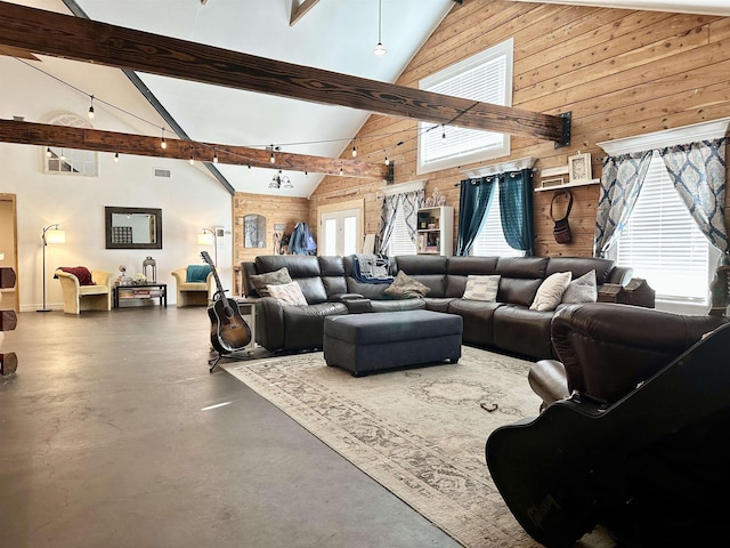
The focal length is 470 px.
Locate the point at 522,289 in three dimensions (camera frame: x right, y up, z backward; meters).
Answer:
(1.79, -0.17, -5.36)

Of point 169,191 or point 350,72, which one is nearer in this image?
point 350,72

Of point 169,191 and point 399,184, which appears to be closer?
point 399,184

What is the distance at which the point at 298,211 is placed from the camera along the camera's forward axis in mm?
11320

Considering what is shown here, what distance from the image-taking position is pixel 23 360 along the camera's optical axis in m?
4.53

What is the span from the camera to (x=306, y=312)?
16.2 feet

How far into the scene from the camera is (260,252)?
10961 millimetres

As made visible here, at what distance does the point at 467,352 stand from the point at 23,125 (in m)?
6.56

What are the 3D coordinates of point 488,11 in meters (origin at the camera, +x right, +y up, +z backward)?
(1.73, 3.67, -6.62)

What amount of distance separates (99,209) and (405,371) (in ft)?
25.8

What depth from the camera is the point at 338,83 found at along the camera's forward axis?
4180mm

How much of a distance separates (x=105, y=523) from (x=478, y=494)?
1496 mm

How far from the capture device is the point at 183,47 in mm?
3566

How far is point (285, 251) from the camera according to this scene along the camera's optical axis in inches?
436

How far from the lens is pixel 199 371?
4.14 metres

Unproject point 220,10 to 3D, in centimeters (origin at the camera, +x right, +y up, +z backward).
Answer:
(-191, 348, -625)

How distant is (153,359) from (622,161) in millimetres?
5168

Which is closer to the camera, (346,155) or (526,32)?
(526,32)

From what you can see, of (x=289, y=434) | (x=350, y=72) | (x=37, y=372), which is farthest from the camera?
(x=350, y=72)

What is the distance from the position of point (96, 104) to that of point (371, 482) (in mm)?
9473

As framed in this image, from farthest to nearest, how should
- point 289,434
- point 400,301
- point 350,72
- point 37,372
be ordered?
point 350,72 > point 400,301 > point 37,372 > point 289,434

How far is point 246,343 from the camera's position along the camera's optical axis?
4.64 metres

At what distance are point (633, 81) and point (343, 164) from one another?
4728 mm
